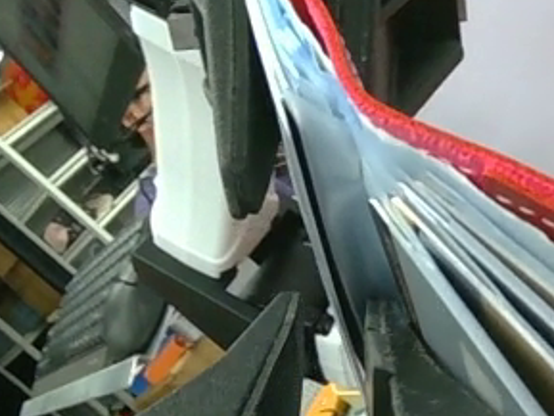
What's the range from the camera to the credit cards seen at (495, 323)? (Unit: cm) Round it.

Depth: 11 cm.

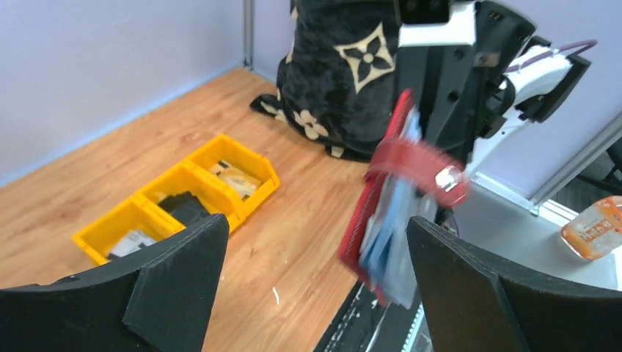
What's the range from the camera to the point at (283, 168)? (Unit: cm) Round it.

Depth: 81 cm.

